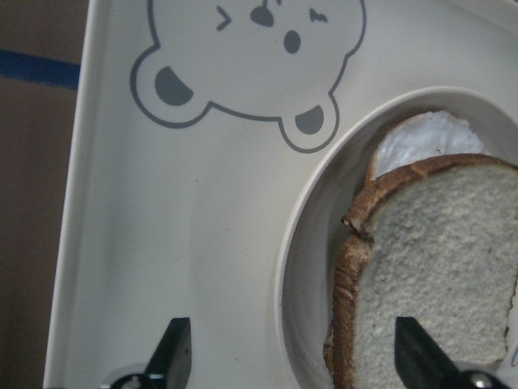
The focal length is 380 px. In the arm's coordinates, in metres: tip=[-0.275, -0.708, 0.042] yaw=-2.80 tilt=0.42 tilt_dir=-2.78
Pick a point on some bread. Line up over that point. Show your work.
Bread: at (429, 254)
Going straight down, the gripper lands at: (256, 301)
Gap right in the picture: about 0.073 m
Gap up in the picture: about 0.025 m
Picture right, in the arm's axes = (cos(yaw), sin(yaw)) = (cos(-2.80), sin(-2.80)) = (-0.942, -0.335)
Picture up, in the arm's axes = (-sin(yaw), cos(yaw)) = (0.335, -0.942)
Move = gap right * picture right + gap up * picture up = 0.073 * (-0.942, -0.335) + 0.025 * (0.335, -0.942) = (-0.060, -0.048) m
New position = tip + move = (-0.275, -0.708) + (-0.060, -0.048) = (-0.335, -0.756) m
Length of the move = sqrt((-0.060)^2 + (-0.048)^2) = 0.077 m
Already lined up (within 0.02 m)? 0.077 >= 0.02, so no
